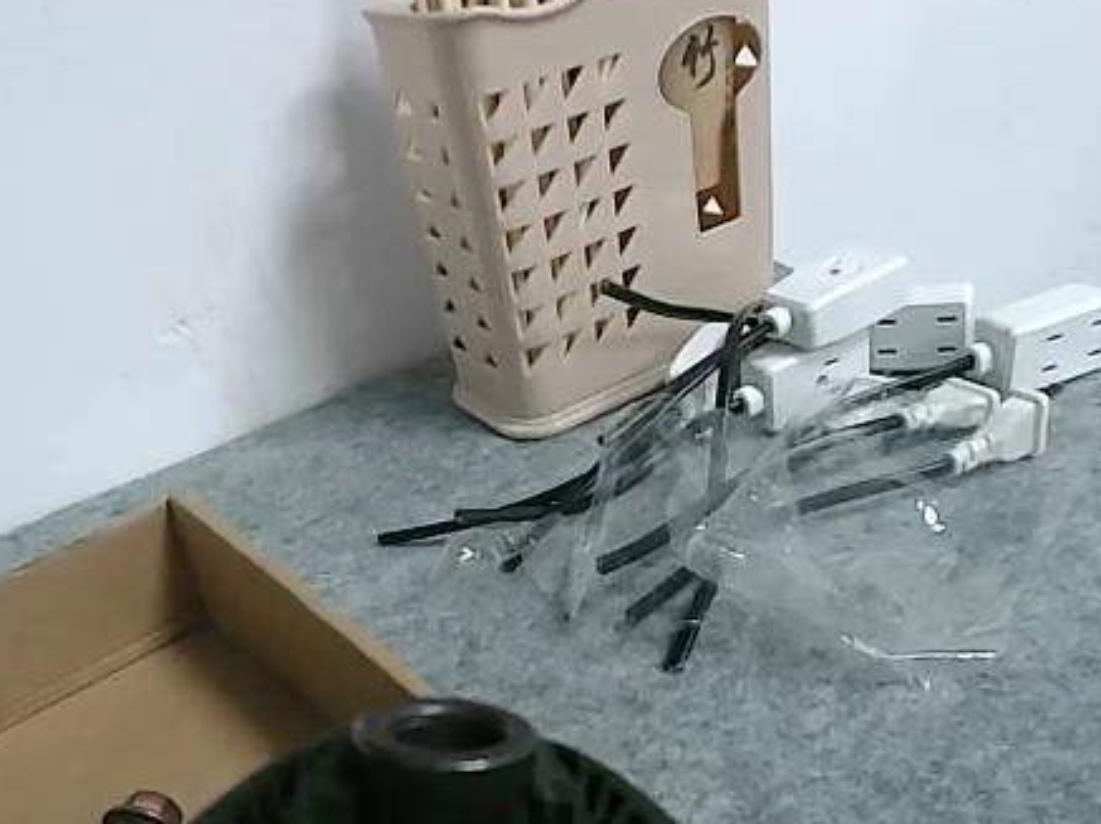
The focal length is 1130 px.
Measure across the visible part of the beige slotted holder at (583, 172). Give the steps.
True size ≈ 14.8 cm
Edges: (409, 192), (772, 186)
Size in the image = √((772 − 409)² + (192 − 186)²) = 363 px
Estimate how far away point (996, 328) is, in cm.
41.5
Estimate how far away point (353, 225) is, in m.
0.503
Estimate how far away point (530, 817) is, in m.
0.116
